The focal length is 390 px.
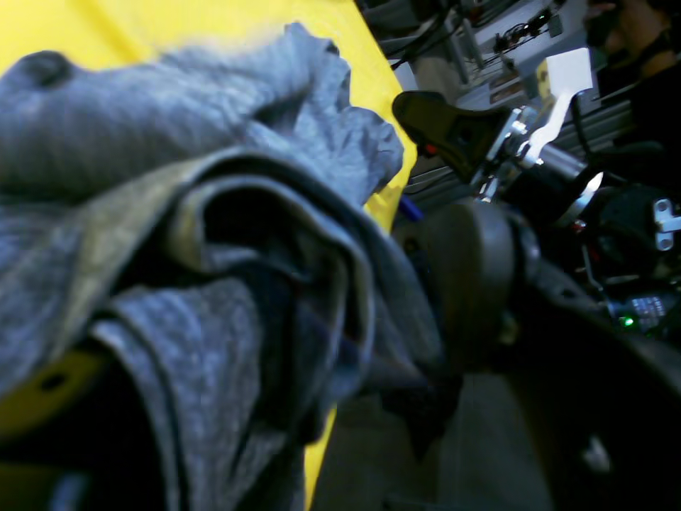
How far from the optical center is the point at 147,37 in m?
0.252

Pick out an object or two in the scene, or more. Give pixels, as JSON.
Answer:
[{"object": "T-shirt", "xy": [163, 248]}]

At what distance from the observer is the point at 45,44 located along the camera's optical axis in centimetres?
20.0

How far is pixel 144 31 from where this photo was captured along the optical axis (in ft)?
0.827

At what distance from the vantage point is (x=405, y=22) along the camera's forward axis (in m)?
0.676

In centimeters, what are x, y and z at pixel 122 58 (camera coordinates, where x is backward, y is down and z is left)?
(-23.3, -11.1, 12.1)

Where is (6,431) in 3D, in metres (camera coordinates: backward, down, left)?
(-0.052, 0.022, 0.041)

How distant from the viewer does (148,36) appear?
25.4cm

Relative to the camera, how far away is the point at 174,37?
27.1cm

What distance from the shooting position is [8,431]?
52mm

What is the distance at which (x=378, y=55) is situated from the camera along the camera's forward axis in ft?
1.916
